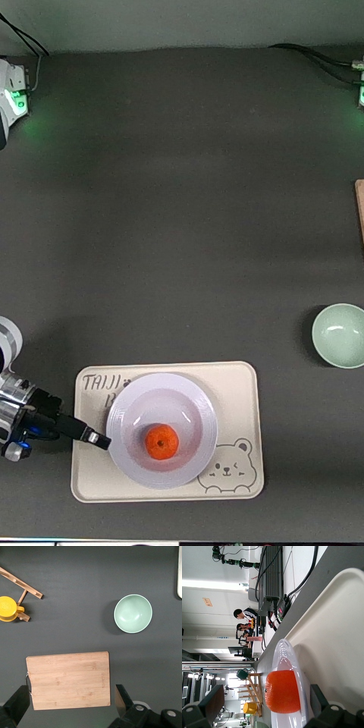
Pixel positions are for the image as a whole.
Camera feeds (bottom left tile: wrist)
[INFO] the yellow cup at 5,608 L-R distance from jaws: Left by 229 millimeters.
[INFO] Aim at the yellow cup at 5,608 image vertical direction: Up.
[INFO] remaining TCP advance to the yellow cup at 5,608: 307 millimeters.
